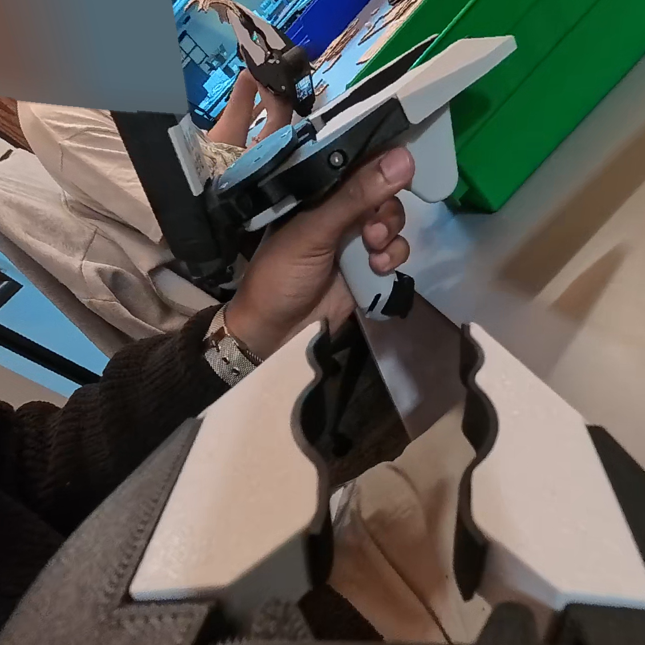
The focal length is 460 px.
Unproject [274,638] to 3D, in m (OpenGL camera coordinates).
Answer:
(-0.005, -0.039, -0.055)

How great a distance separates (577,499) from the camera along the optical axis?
0.067 m

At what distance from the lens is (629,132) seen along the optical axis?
244 millimetres

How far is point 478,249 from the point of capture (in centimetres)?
28.4

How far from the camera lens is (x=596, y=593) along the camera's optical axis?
0.054m

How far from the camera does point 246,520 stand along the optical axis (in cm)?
7.2

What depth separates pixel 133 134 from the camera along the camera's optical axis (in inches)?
9.00

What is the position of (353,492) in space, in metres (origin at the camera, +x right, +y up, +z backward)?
(0.029, -0.138, -0.356)

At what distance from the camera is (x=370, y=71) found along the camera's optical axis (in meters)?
0.351

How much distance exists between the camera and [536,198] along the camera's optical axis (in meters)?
0.271

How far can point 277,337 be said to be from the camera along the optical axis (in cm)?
28.1

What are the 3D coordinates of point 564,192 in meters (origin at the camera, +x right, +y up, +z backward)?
(0.143, 0.074, -0.254)
